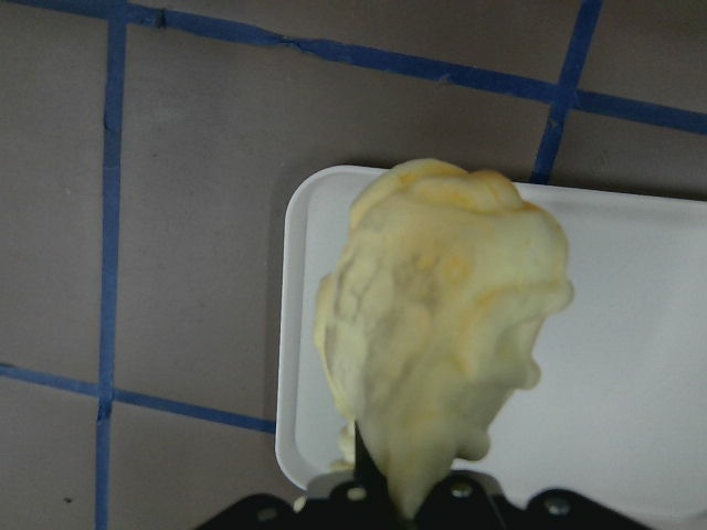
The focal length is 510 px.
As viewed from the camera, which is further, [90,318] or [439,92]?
[90,318]

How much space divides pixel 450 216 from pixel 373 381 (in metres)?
0.047

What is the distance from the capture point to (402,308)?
0.129 metres

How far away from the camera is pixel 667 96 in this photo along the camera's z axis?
259 mm

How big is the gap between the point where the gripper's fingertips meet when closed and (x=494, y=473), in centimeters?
20.9

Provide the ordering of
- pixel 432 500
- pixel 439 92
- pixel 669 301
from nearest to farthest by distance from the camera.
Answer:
pixel 432 500, pixel 439 92, pixel 669 301

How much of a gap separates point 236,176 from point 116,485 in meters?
0.248

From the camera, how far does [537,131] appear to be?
27.0 cm

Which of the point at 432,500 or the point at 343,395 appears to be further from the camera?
the point at 343,395

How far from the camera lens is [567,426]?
32.2cm

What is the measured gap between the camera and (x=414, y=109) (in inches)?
10.69

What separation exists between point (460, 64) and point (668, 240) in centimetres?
14.8

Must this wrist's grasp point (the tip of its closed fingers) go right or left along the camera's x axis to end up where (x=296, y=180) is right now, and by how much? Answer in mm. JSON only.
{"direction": "left", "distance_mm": 45}

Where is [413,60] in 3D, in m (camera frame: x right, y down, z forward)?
(0.030, -0.105, 0.264)

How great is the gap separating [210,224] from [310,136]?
79mm

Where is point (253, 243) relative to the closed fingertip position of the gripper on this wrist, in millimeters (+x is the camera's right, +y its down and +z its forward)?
(-72, -70, 143)

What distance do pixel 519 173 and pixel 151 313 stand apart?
0.235 meters

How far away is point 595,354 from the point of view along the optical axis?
0.305 m

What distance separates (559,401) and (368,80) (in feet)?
0.728

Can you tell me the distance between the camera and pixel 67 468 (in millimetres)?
370

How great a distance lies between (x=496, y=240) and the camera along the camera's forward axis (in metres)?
0.132

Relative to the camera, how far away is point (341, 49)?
265mm

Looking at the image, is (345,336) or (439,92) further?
(439,92)

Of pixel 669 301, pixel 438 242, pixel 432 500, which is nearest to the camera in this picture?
pixel 432 500

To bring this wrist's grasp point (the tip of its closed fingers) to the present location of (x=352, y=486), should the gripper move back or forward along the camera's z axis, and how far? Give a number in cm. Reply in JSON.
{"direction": "back", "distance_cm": 4.5}

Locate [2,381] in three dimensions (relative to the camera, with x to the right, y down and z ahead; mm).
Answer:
(-242, 80, 350)

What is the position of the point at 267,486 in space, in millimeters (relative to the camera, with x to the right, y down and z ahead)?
(-61, 155, 359)
